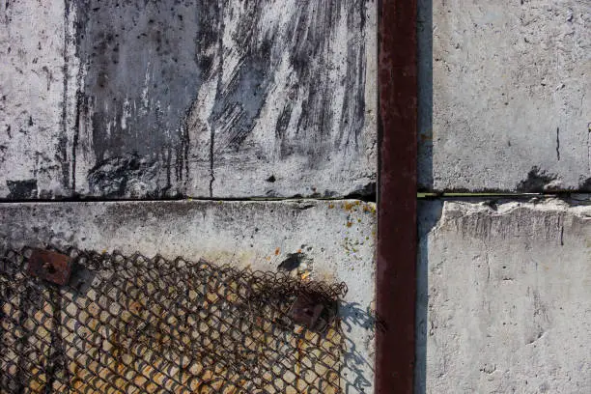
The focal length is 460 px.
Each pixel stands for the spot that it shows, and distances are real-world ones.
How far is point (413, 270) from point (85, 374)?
1551 mm

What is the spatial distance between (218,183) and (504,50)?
1470 millimetres

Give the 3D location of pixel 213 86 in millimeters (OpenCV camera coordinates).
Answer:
(-386, -523, 2201)

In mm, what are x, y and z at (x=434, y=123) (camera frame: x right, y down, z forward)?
(637, -340, 2139)

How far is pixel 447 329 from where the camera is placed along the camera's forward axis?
82.6 inches

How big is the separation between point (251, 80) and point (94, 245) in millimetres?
1064

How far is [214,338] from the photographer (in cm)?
209

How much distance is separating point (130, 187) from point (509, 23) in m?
1.93

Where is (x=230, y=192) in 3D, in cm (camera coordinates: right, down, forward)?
(-30, -2, 217)

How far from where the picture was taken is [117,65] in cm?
221

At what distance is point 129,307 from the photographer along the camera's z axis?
212 cm

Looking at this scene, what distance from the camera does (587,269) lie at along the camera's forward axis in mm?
2105

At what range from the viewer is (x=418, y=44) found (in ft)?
7.13

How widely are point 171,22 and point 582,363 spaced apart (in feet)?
8.06

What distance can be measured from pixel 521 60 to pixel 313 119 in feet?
3.31

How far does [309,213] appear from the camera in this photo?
213cm

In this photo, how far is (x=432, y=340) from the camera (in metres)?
2.10

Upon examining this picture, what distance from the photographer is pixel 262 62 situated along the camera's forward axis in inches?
86.4
